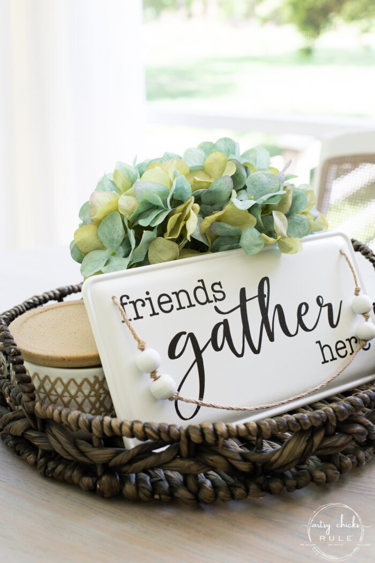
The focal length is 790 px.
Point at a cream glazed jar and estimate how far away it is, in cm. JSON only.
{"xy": [63, 357], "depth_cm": 81.0}
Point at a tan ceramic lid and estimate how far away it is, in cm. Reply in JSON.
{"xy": [56, 336], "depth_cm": 85.4}
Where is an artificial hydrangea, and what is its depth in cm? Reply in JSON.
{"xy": [192, 210], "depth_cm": 87.9}
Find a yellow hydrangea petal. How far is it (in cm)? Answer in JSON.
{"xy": [179, 219], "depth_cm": 89.3}
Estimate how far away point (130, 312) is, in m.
0.83
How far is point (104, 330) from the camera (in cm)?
81.2
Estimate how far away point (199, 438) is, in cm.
74.2
